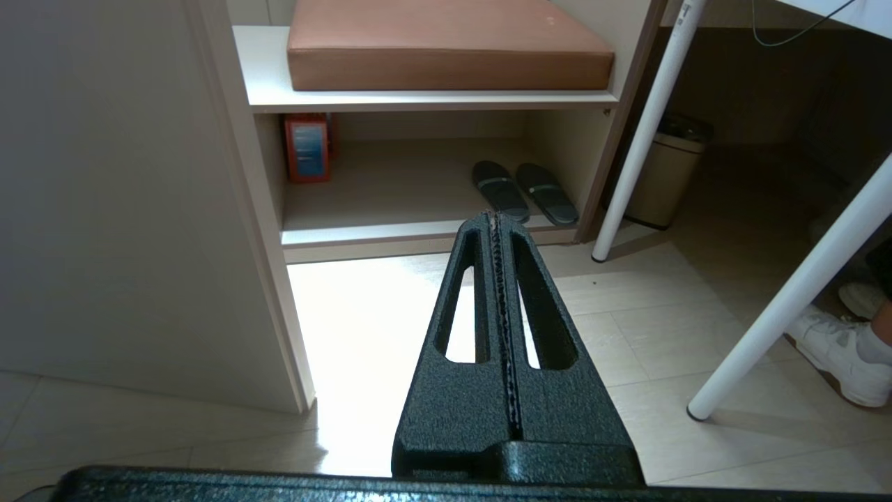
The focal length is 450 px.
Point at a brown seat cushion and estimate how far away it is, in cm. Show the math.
Location: (446, 42)
Endpoints: (287, 45), (608, 45)
Span in the image = 608 - 287 = 321 px
Real span ~ 68.4 cm
Depth = focal length * real span / span in the image = 450 * 68.4 / 321 = 95.9 cm
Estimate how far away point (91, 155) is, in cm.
50.3
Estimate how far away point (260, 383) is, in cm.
78.7
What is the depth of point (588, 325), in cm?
107.3
